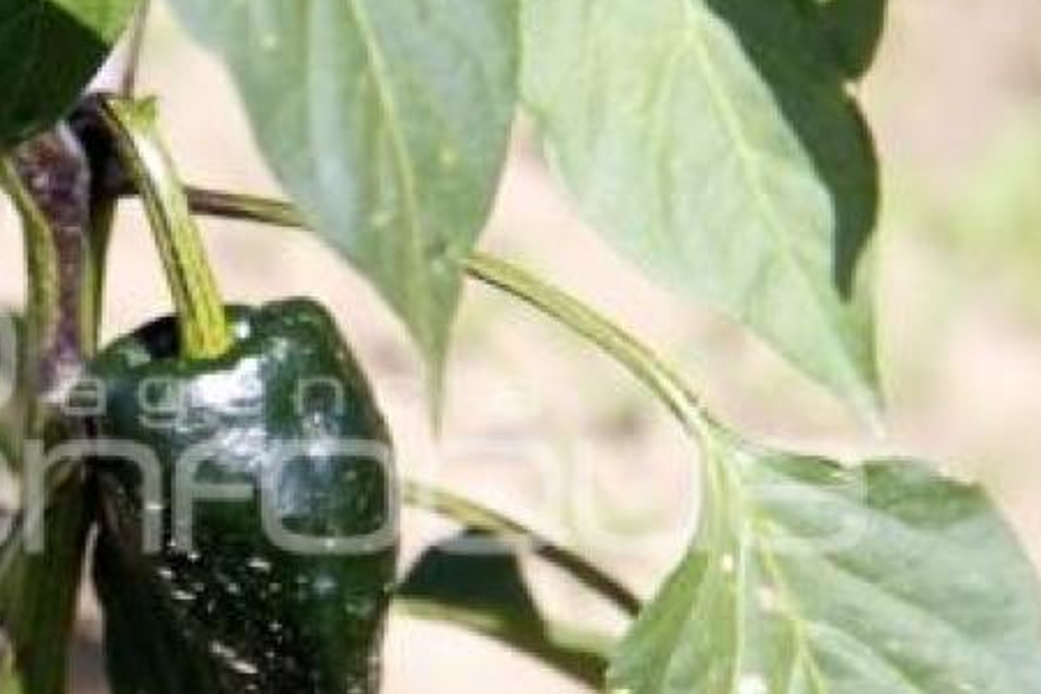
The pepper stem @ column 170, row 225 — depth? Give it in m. Approximately 0.740 meters.
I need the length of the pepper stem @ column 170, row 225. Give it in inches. Approximately 1.7 inches.
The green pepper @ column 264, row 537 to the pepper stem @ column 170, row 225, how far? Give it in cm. Approximately 5.2 centimeters.
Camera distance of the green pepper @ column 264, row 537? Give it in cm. Approximately 74.5 centimeters.
